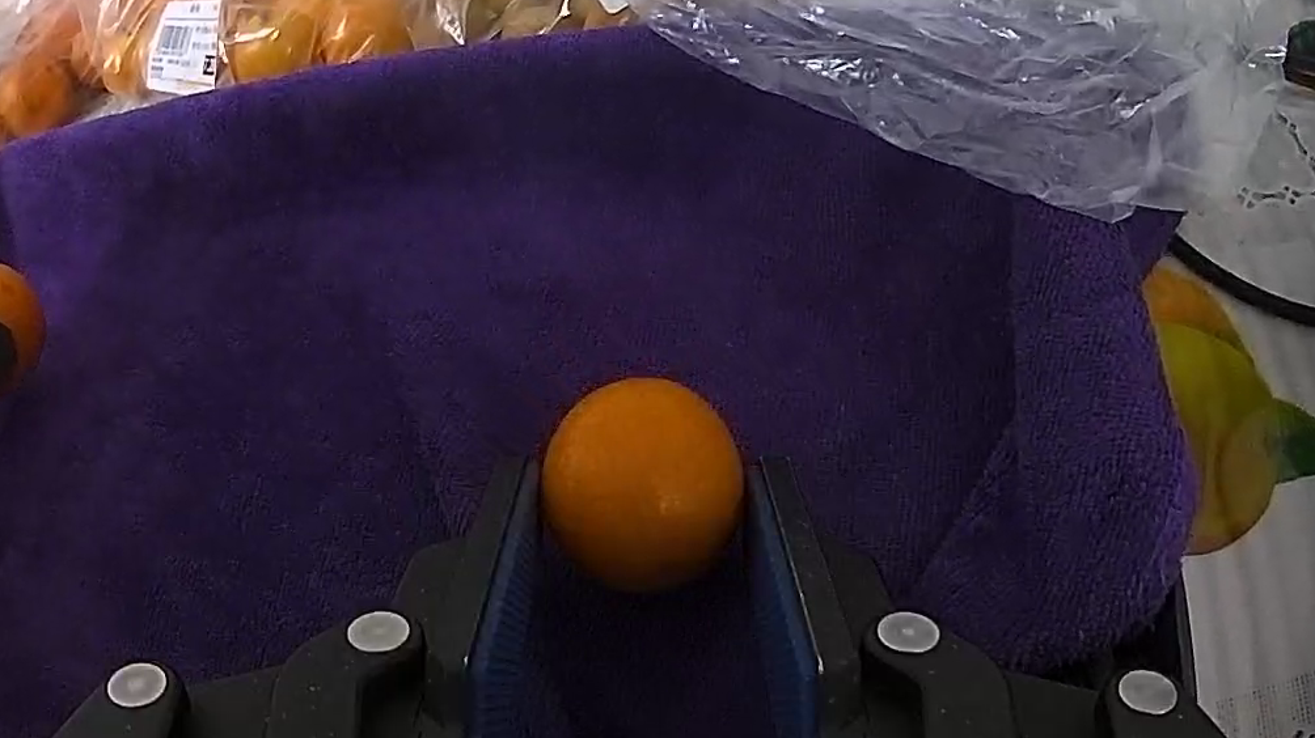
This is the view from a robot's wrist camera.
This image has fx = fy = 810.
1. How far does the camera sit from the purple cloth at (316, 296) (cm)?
Roughly 18.5 centimetres.
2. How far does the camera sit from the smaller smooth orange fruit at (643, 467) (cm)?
Roughly 11.0 centimetres.
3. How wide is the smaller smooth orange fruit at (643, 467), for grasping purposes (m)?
About 0.029 metres, judging by the image.
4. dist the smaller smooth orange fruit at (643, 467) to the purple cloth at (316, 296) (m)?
Approximately 0.112 metres.
